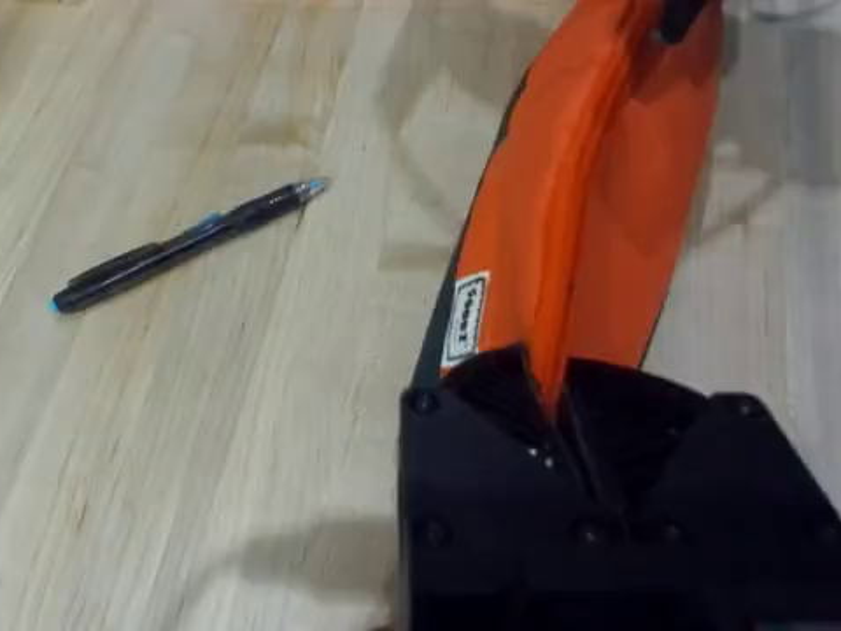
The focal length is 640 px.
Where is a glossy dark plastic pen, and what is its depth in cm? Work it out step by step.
Location: (151, 260)
Edges: (52, 303), (328, 182)
Span in pixels = √((328 - 52)² + (303 - 182)²) = 301 px
True span ≈ 14.6 cm
Distance from the camera = focal length · true span / span in pixels = 640 · 14.6 / 301 = 31.0 cm
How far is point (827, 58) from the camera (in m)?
0.335
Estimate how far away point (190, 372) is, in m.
0.292
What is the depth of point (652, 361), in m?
0.276
